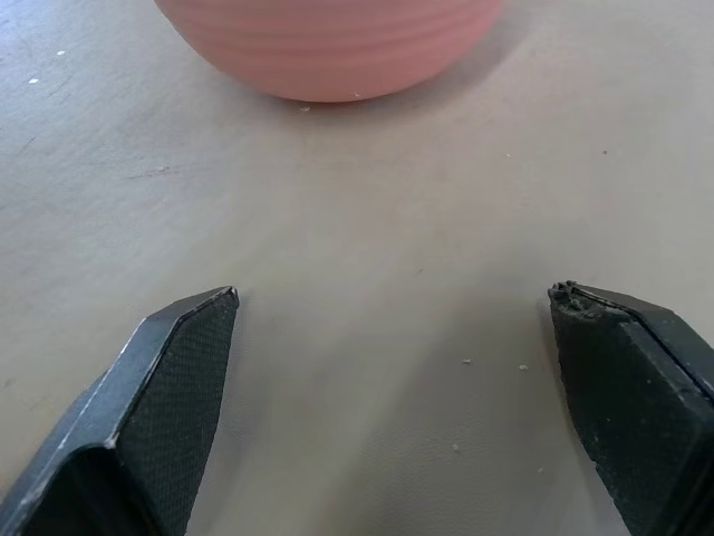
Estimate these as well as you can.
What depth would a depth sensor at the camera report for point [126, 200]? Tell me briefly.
Looking through the camera, point [126, 200] is about 12.8 cm away.

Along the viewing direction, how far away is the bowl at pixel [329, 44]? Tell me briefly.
The depth of the bowl at pixel [329, 44] is 10.8 cm.

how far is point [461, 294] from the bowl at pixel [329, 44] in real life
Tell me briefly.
Between the bowl at pixel [329, 44] and point [461, 294], the distance is 6.9 cm.

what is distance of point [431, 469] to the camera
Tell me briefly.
The distance between the lens and point [431, 469] is 8.7 cm.

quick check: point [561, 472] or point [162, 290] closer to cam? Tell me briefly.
Of point [561, 472] and point [162, 290], the shallower in depth is point [561, 472].

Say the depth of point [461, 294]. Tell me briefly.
Point [461, 294] lies at roughly 10.6 cm from the camera.

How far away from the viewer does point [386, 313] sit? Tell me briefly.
Relative to the camera, point [386, 313] sits at a depth of 10.5 cm.

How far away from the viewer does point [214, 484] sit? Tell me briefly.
In camera coordinates, point [214, 484] has a depth of 8.7 cm.

